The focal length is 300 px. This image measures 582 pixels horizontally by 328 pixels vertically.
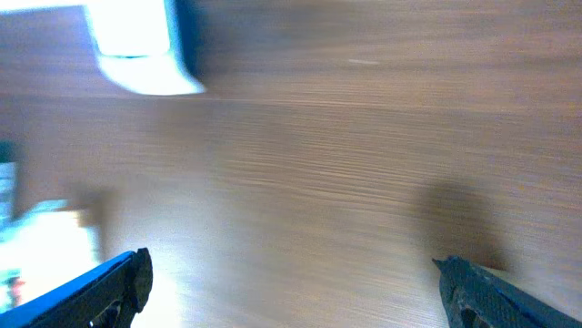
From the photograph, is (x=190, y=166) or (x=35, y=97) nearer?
(x=190, y=166)

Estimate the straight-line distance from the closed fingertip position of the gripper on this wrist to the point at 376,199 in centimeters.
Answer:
21.7

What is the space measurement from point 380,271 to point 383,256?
1.5 centimetres

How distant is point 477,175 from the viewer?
26.2cm

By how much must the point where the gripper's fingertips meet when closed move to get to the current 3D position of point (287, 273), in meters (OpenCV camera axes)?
(0.000, 0.086, 0.227)

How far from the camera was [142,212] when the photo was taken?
1.327 feet

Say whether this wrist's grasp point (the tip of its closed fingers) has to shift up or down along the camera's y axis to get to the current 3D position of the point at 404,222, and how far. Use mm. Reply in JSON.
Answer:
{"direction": "down", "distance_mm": 22}

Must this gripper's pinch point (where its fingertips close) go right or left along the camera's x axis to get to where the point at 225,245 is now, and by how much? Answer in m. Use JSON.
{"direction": "left", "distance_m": 0.074}

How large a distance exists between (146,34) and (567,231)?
1.432ft

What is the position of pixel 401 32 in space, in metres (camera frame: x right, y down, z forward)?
(0.113, -0.130, 0.293)

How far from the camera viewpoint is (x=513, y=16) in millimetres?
259

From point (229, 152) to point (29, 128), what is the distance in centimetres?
41.6

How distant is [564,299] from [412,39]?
256 millimetres

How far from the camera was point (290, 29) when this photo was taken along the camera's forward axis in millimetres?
337

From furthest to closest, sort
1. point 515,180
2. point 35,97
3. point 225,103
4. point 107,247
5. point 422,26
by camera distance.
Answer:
point 35,97 > point 107,247 > point 225,103 > point 422,26 > point 515,180

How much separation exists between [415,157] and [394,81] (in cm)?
7.8

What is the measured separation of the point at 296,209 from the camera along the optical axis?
0.322m

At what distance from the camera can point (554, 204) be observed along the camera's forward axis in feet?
0.791

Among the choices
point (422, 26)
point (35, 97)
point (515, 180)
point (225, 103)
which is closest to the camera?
point (515, 180)

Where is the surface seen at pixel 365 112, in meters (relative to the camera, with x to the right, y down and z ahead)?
(0.078, -0.052, 0.302)

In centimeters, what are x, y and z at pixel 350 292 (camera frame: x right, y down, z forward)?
(6.3, 13.1, 29.6)

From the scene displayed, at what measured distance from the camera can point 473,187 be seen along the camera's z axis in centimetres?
26.3

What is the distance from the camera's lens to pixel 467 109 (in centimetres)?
26.8

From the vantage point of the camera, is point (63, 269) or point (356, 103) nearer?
point (356, 103)

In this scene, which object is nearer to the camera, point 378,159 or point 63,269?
point 378,159

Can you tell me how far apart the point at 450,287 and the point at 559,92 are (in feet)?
0.833

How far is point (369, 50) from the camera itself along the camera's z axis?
0.995 ft
